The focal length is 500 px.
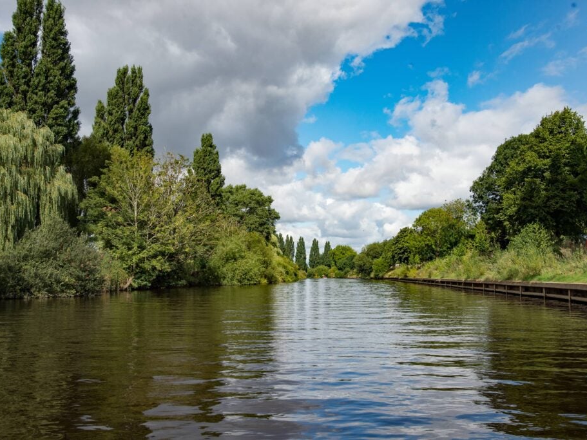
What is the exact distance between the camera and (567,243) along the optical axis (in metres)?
33.5

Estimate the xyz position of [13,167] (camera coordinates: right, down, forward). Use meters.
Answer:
(-16.55, -3.12, 30.19)

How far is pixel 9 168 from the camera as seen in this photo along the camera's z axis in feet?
98.5

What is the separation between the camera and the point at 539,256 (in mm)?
31499

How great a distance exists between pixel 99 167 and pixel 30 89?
9071 millimetres

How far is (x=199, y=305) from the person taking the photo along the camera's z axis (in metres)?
24.0

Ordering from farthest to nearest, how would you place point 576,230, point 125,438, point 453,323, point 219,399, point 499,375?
point 576,230 → point 453,323 → point 499,375 → point 219,399 → point 125,438

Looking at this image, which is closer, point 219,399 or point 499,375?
point 219,399

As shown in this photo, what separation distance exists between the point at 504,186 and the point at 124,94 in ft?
137

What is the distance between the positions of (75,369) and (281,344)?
451cm

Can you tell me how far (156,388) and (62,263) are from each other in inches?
1101

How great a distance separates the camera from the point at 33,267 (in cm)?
2989

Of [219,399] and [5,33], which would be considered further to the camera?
[5,33]

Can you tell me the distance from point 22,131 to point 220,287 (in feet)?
80.4

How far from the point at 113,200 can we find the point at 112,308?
2714 centimetres

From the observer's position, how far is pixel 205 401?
250 inches

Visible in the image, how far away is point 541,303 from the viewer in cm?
2417

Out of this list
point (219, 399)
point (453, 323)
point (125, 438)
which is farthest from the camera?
point (453, 323)

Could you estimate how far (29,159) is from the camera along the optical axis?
106 ft

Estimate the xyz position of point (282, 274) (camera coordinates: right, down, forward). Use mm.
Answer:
(-1579, 7904, 73447)

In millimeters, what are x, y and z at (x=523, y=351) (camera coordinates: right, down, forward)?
(4705, 2689, 10154)

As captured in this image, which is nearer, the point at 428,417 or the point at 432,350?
the point at 428,417

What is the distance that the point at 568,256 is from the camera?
27738mm
